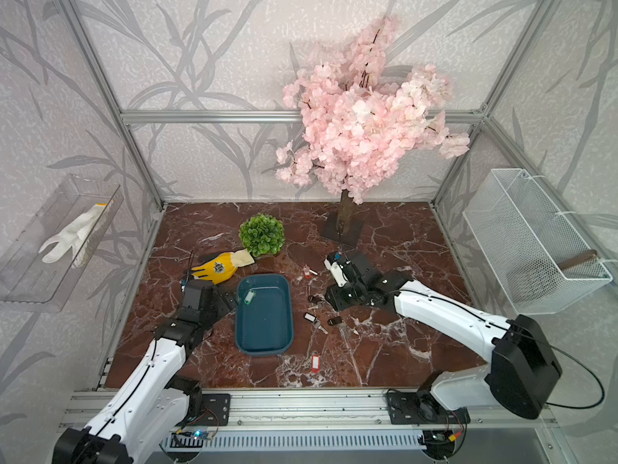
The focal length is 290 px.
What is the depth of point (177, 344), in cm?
55.6
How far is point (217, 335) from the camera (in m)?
0.879
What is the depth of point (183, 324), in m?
0.603
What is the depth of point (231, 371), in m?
0.813
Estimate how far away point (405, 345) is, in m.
0.860
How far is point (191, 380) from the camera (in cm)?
68.1
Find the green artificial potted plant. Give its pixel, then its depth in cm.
(262, 234), 95.5 cm
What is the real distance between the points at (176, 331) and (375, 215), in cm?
88.2
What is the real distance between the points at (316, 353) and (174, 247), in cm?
63.2
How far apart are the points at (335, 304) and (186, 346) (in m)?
0.366
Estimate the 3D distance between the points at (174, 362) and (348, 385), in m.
0.484
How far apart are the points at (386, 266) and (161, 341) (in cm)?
76.6
